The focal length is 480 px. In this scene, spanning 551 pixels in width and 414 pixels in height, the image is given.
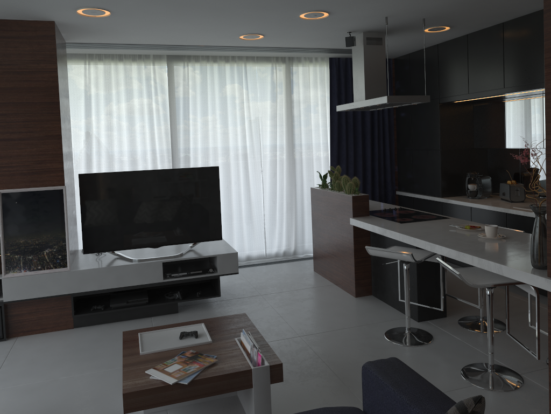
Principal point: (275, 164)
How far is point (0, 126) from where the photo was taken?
149 inches

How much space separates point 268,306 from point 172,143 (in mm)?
2320

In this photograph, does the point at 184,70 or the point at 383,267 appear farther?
the point at 184,70

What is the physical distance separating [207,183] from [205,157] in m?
1.33

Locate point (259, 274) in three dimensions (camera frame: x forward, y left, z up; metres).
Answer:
(5.40, 0.18, -1.25)

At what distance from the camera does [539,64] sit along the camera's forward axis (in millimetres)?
4188

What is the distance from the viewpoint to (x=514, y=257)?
279cm

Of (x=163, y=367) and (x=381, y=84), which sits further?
(x=381, y=84)

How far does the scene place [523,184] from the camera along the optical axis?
4951 mm

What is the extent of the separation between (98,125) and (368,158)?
11.2ft

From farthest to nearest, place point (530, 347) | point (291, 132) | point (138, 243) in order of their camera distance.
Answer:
1. point (291, 132)
2. point (138, 243)
3. point (530, 347)

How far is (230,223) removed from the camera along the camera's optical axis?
5858 millimetres

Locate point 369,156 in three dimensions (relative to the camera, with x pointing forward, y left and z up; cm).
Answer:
(635, -125, 11)

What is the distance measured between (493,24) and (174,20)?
10.0ft

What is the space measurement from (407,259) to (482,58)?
2622 millimetres

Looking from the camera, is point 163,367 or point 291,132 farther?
point 291,132

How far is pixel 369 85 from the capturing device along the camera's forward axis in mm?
4774

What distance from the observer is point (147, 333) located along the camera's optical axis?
9.65 ft

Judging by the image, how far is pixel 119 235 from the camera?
4.23 m

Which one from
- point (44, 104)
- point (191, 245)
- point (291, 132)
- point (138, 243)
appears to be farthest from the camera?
point (291, 132)

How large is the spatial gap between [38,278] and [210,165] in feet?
8.01

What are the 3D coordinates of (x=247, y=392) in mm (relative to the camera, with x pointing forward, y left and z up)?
(2566, 150, -1227)

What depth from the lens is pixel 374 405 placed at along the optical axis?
6.68 ft
